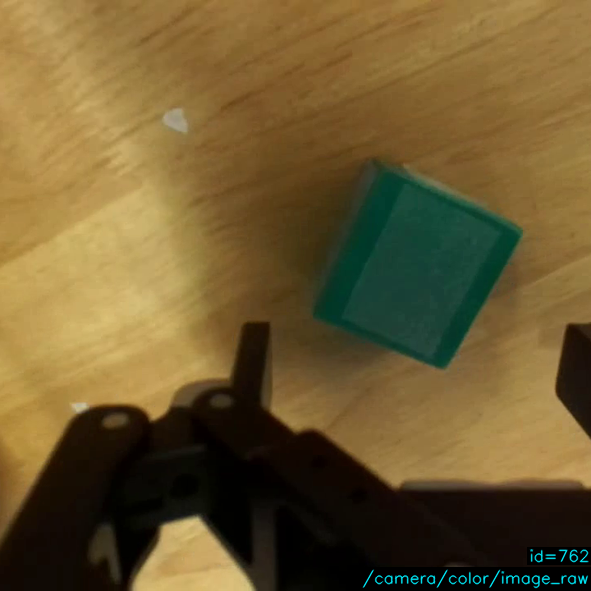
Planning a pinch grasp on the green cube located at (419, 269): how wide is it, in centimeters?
3.8 cm.
